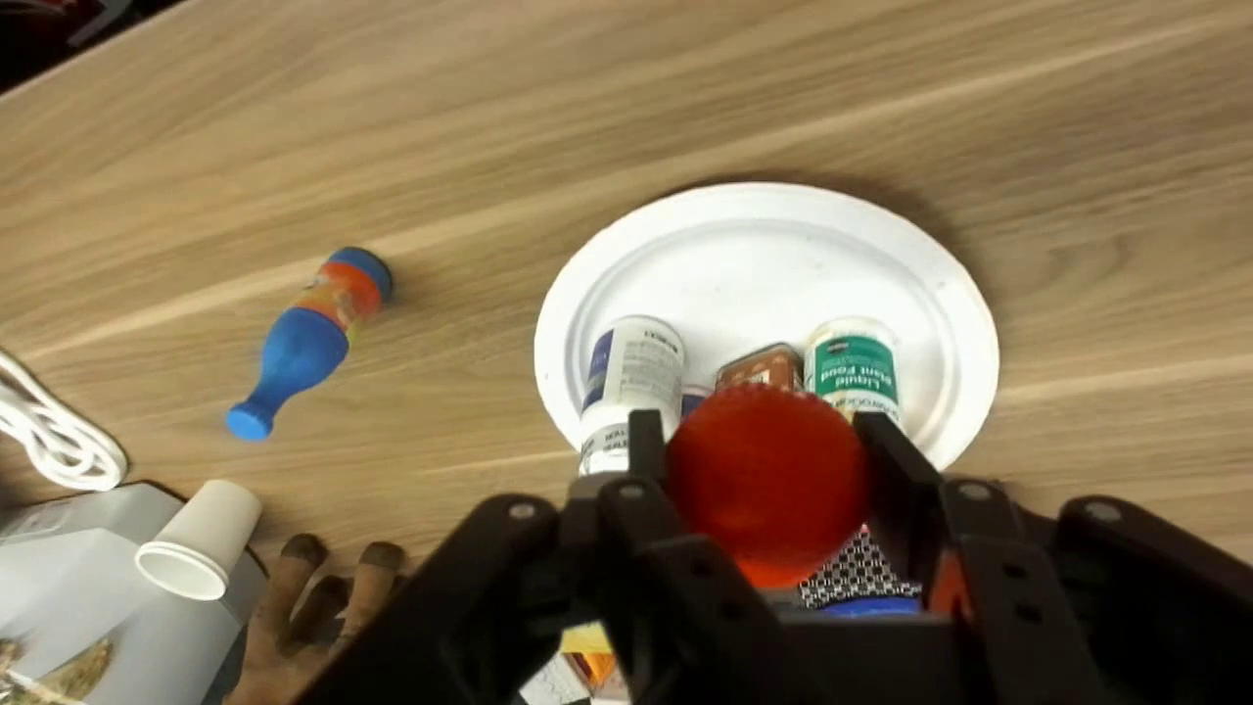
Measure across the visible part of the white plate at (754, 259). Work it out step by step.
Physical span ≈ 20.1 cm
Opposite edges: (542, 307), (996, 332)
Span in pixels = √((996 - 542)² + (332 - 307)²) = 455 px
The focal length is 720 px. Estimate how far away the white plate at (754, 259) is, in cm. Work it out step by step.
Distance = focal length × physical span / span in pixels = 720 × 20.1 / 455 = 31.8 cm
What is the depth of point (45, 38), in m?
1.170
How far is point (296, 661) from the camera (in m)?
0.495
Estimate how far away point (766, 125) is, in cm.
28.5
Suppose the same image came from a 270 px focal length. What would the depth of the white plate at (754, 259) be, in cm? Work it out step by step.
Distance = focal length × physical span / span in pixels = 270 × 20.1 / 455 = 11.9 cm
